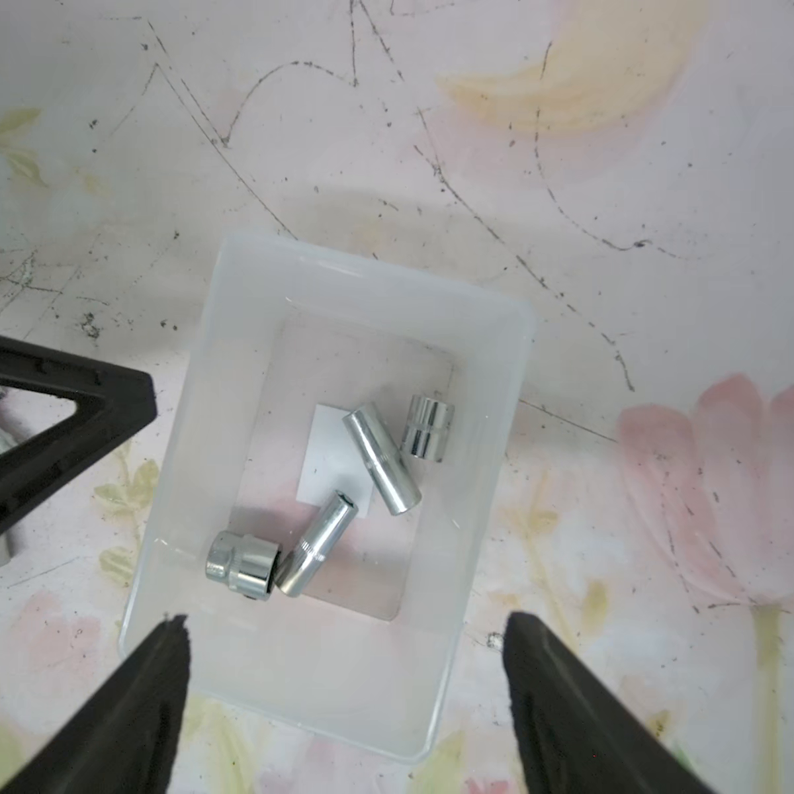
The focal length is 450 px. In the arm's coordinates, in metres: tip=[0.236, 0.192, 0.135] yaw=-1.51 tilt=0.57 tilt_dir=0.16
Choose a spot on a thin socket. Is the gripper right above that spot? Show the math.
Thin socket: pixel (381, 456)
Spot straight below the gripper: (359, 527)
Error right in the image ≈ 0.011 m
Error up in the image ≈ 0.032 m
Image right, in the arm's axes = (cos(yaw), sin(yaw)) = (cos(-1.51), sin(-1.51)) = (0.061, -0.998)
Image up, in the arm's axes = (-sin(yaw), cos(yaw)) = (0.998, 0.061)
Move = error right * image right + error up * image up = 0.011 * (0.061, -0.998) + 0.032 * (0.998, 0.061) = (0.033, -0.009) m
Goal = tip + move = (0.236, 0.192) + (0.033, -0.009) = (0.269, 0.183) m
Distance to move = sqrt(0.033^2 + (-0.009)^2) = 0.034 m
Lined up (within 0.02 m)? 0.034 >= 0.02, so no
